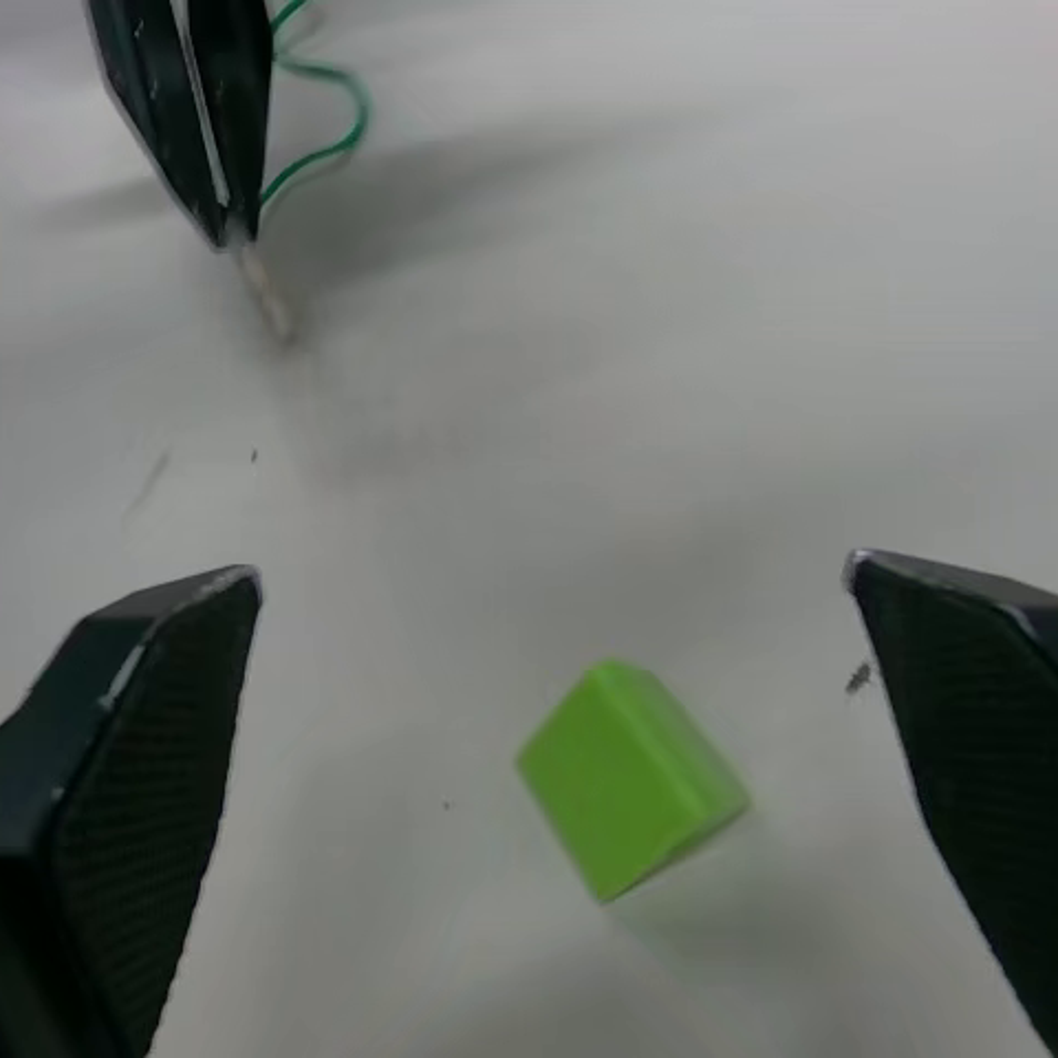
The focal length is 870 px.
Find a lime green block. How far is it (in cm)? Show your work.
Pixel: (633, 787)
Edge pixels: (569, 698), (680, 856)
Size in the image = sqrt((680 - 569)^2 + (856 - 698)^2) = 193 px
True size ≈ 2.8 cm
Depth = focal length * true size / size in the image = 870 * 2.8 / 193 = 12.6 cm
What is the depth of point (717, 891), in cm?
13.8
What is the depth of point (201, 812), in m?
0.082
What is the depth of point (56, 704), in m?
0.063
